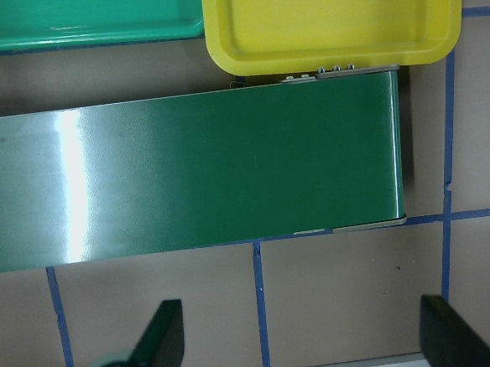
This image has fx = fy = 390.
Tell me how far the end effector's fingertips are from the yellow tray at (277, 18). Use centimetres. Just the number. 33.8
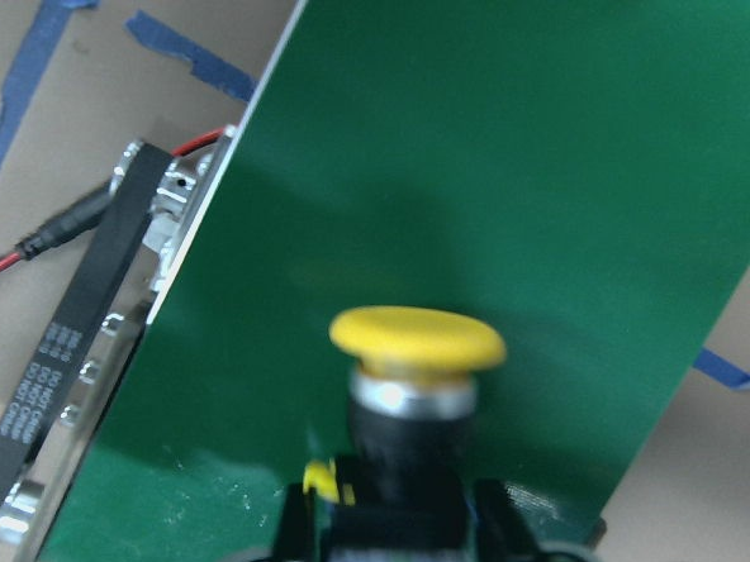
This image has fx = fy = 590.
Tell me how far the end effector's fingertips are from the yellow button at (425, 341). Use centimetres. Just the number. 5.3
